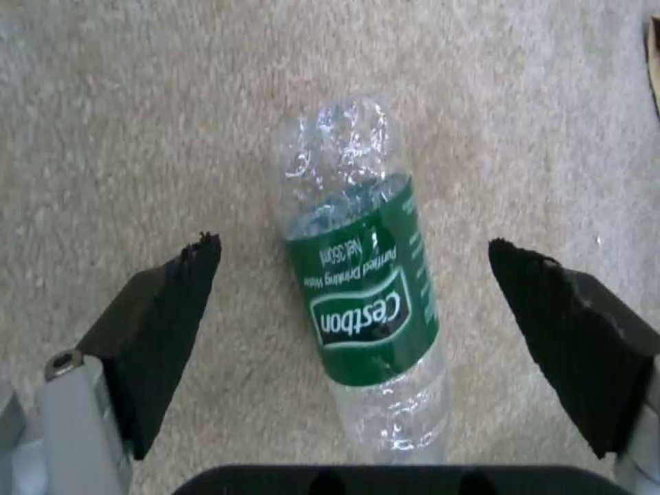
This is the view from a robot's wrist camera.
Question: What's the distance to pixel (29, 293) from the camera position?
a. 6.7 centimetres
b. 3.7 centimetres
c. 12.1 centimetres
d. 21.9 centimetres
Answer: c.

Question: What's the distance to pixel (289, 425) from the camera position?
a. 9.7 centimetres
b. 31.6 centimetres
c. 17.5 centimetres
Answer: c.

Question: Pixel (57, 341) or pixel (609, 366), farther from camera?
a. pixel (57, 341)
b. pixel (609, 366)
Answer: a.

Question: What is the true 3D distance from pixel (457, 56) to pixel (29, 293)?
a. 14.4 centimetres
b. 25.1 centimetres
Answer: b.

